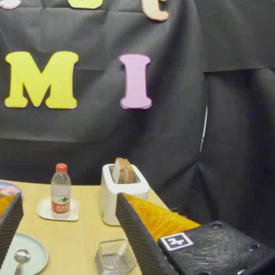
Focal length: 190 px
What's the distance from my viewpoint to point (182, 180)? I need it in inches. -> I'd say 43.3 in.
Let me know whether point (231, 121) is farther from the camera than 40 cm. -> Yes.
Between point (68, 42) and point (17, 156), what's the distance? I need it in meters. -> Best guess: 0.683 m.
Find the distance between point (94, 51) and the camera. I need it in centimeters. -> It's roughly 79.2 cm from the lens.
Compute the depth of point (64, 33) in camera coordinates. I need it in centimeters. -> Roughly 71.6 cm.
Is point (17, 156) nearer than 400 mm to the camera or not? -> No.
